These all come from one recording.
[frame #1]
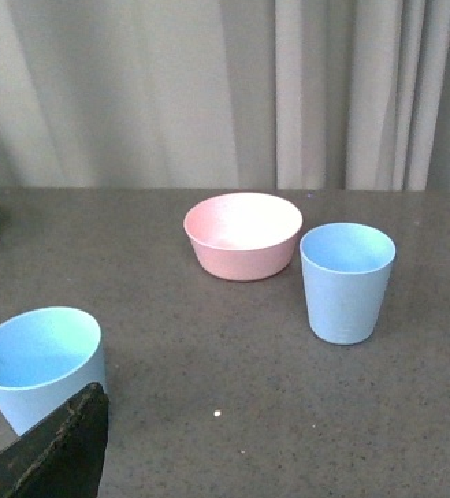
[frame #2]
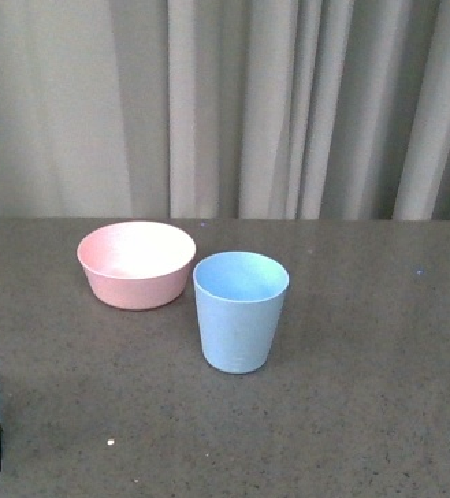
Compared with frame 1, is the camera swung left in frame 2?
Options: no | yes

no

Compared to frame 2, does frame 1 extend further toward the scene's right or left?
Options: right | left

left

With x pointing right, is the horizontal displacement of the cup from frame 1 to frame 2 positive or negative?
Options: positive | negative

negative

